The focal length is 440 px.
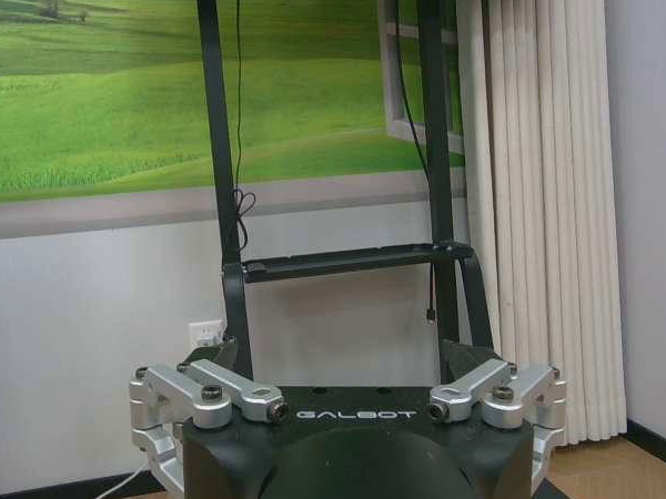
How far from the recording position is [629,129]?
109.7 centimetres

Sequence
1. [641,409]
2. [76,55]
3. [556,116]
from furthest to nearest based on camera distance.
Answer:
1. [641,409]
2. [556,116]
3. [76,55]

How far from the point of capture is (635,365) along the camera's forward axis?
117.3cm

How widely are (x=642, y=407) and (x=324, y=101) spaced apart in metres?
1.166

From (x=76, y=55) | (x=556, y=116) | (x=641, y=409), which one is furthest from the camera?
(x=641, y=409)

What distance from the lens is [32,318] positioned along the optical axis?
1030 mm

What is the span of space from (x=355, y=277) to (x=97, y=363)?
69.3 centimetres

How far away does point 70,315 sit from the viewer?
1046 millimetres

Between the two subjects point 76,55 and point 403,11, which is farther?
point 403,11

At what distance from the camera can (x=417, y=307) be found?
4.004ft

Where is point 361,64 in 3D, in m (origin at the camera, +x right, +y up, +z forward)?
(0.073, 0.480, 1.127)

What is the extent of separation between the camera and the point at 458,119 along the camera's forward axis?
1.180m

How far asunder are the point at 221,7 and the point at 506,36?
2.265 feet

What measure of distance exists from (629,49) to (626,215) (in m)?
0.407

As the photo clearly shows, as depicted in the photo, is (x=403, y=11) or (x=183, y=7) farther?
(x=403, y=11)

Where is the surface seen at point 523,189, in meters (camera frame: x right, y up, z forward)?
(0.469, 0.149, 1.083)

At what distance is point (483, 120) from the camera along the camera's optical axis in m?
1.060

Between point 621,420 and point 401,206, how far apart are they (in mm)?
828

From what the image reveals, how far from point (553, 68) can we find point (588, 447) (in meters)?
1.005

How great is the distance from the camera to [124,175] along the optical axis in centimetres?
104.1

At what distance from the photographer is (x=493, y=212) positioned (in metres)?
1.088

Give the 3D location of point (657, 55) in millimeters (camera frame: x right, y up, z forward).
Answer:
(742, 444, 1011)
